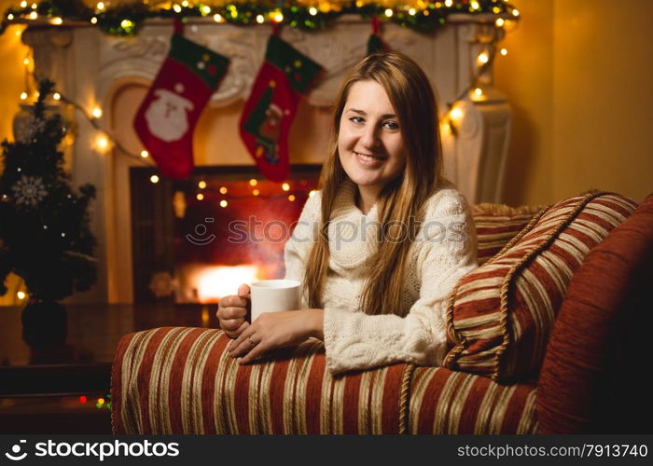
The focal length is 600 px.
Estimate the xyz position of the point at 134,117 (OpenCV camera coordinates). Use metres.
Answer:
(-0.93, -0.56, 2.90)

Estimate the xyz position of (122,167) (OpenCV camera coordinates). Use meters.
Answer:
(-1.08, -0.35, 3.18)

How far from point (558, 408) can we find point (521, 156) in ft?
8.23

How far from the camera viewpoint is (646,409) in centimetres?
102

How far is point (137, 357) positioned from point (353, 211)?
0.64m

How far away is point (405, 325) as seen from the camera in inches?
43.1

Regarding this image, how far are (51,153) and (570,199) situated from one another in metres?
1.60

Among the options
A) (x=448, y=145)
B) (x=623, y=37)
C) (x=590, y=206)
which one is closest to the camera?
(x=590, y=206)

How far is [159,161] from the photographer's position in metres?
2.90

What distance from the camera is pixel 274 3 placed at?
2867 millimetres

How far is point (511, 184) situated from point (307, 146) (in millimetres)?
1124

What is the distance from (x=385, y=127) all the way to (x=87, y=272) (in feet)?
4.09

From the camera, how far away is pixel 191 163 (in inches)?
116

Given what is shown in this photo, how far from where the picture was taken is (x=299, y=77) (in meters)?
2.90

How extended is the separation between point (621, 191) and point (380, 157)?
1.69 m

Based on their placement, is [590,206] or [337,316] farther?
[590,206]

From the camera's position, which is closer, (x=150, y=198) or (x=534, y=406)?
(x=534, y=406)

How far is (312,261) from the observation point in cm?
151

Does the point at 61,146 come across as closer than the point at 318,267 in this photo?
No

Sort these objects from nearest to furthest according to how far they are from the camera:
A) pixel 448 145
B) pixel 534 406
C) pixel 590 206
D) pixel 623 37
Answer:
pixel 534 406, pixel 590 206, pixel 623 37, pixel 448 145

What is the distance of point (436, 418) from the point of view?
0.97m

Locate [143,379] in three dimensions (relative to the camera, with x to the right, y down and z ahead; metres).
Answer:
(-0.33, 0.27, 1.10)

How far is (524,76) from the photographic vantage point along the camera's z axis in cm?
316
